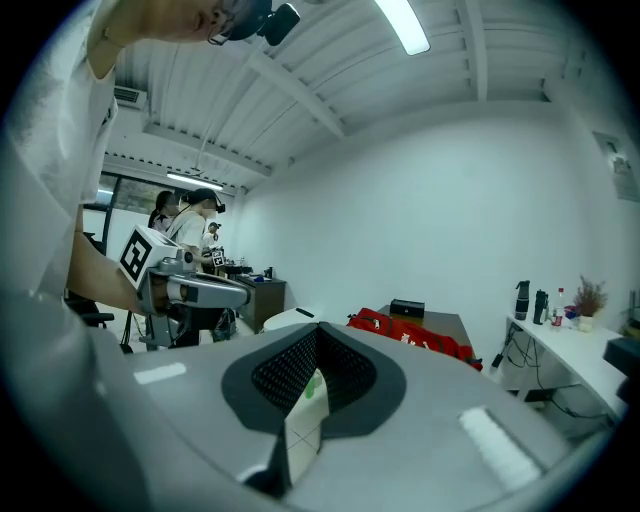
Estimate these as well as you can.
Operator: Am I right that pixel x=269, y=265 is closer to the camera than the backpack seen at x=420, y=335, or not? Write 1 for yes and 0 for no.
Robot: 0
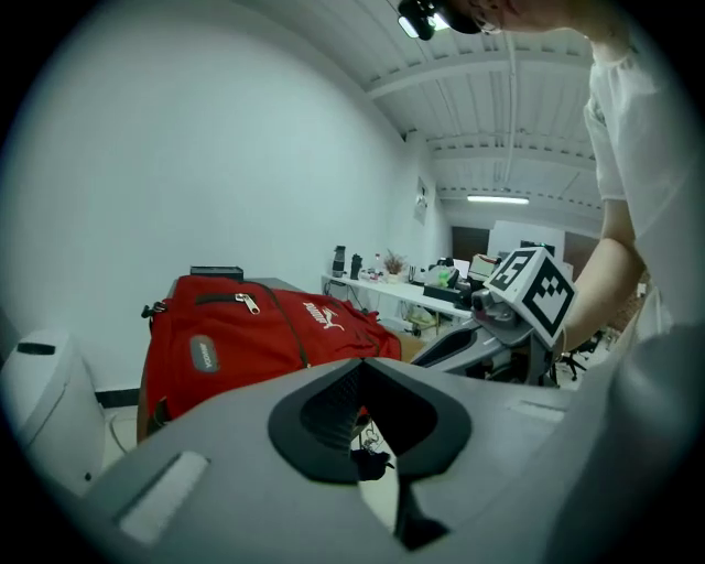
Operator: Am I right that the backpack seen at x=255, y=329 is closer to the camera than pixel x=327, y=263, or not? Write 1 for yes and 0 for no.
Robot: 1
